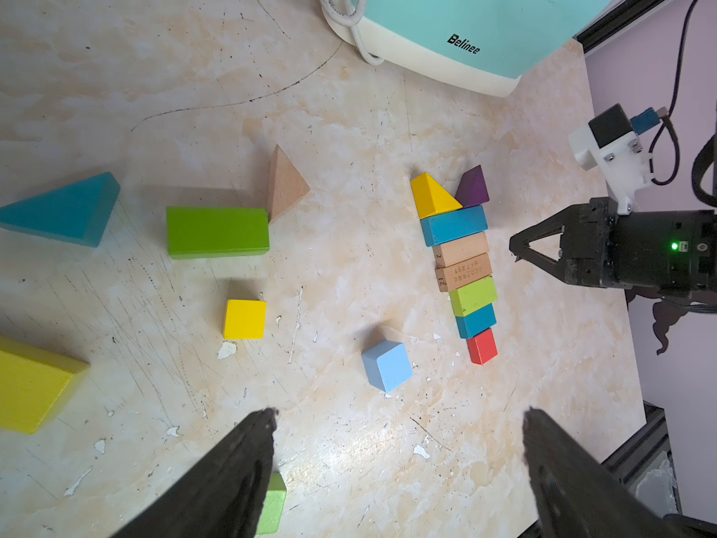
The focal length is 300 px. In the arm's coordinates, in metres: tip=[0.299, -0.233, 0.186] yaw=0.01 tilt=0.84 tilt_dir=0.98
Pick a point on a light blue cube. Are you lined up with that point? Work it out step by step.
Light blue cube: pixel (385, 360)
Spot straight below the gripper: (277, 364)
Gap right in the picture ~ 0.082 m
Gap up in the picture ~ 0.000 m
Picture right, in the arm's axes = (cos(yaw), sin(yaw)) = (cos(0.01), sin(0.01)) = (1.000, 0.010)
Picture up, in the arm's axes = (-sin(yaw), cos(yaw)) = (-0.010, 1.000)
Move = gap right * picture right + gap up * picture up = 0.082 * (1.000, 0.010) + 0.000 * (-0.010, 1.000) = (0.082, 0.001) m
Target = tip + move = (0.299, -0.233) + (0.082, 0.001) = (0.381, -0.232) m
Length of the move = sqrt(0.082**2 + 0.001**2) = 0.082 m
Lined up (within 0.02 m)? 0.082 >= 0.02, so no
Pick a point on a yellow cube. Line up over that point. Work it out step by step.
Yellow cube: pixel (244, 313)
Spot straight below the gripper: (277, 364)
Gap right in the picture ~ -0.030 m
Gap up in the picture ~ 0.036 m
Picture right, in the arm's axes = (cos(yaw), sin(yaw)) = (cos(0.01), sin(0.01)) = (1.000, 0.010)
Picture up, in the arm's axes = (-sin(yaw), cos(yaw)) = (-0.010, 1.000)
Move = gap right * picture right + gap up * picture up = -0.030 * (1.000, 0.010) + 0.036 * (-0.010, 1.000) = (-0.030, 0.036) m
Target = tip + move = (0.299, -0.233) + (-0.030, 0.036) = (0.269, -0.197) m
Length of the move = sqrt((-0.030)**2 + 0.036**2) = 0.047 m
Lined up to begin with (within 0.02 m)? 0.047 >= 0.02, so no
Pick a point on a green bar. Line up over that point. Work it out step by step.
Green bar: pixel (208, 232)
Spot straight below the gripper: (277, 364)
Gap right in the picture ~ -0.056 m
Gap up in the picture ~ 0.086 m
Picture right, in the arm's axes = (cos(yaw), sin(yaw)) = (cos(0.01), sin(0.01)) = (1.000, 0.010)
Picture up, in the arm's axes = (-sin(yaw), cos(yaw)) = (-0.010, 1.000)
Move = gap right * picture right + gap up * picture up = -0.056 * (1.000, 0.010) + 0.086 * (-0.010, 1.000) = (-0.057, 0.085) m
Target = tip + move = (0.299, -0.233) + (-0.057, 0.085) = (0.242, -0.148) m
Length of the move = sqrt((-0.057)**2 + 0.085**2) = 0.102 m
Lined up to begin with (within 0.02 m)? 0.102 >= 0.02, so no
